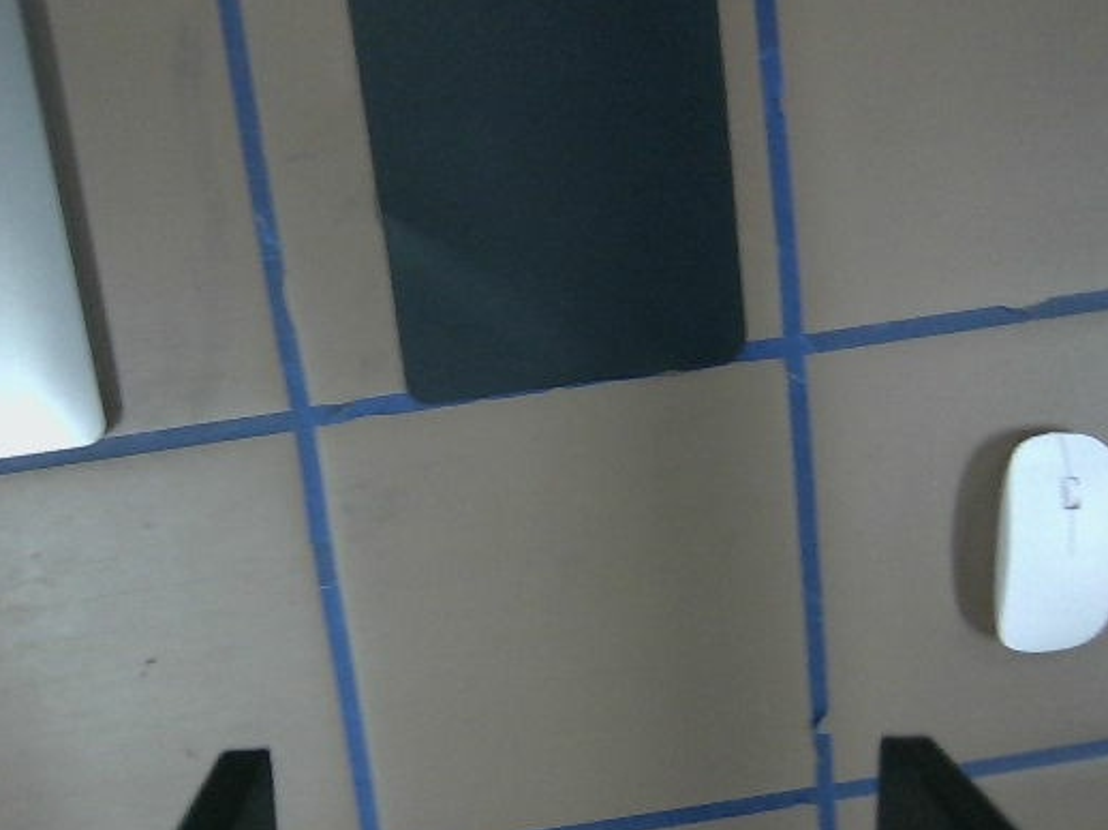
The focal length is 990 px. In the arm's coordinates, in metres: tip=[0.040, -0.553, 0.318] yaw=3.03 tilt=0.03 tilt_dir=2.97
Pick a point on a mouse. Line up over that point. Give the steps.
Mouse: pixel (1059, 535)
Where the gripper would land: (500, 450)
Gap right in the picture ≈ 0.273 m
Gap up in the picture ≈ -0.048 m
Picture right, in the arm's axes = (cos(yaw), sin(yaw)) = (cos(3.03), sin(3.03)) = (-0.994, 0.111)
Picture up, in the arm's axes = (-sin(yaw), cos(yaw)) = (-0.111, -0.994)
Move = gap right × picture right + gap up × picture up = 0.273 × (-0.994, 0.111) + (-0.048) × (-0.111, -0.994) = (-0.266, 0.078) m
Target = tip + move = (0.040, -0.553) + (-0.266, 0.078) = (-0.226, -0.475) m
Distance to move = √((-0.266)² + 0.078²) = 0.277 m
Lined up before the move (within 0.02 m)? 0.277 ≥ 0.02, so no
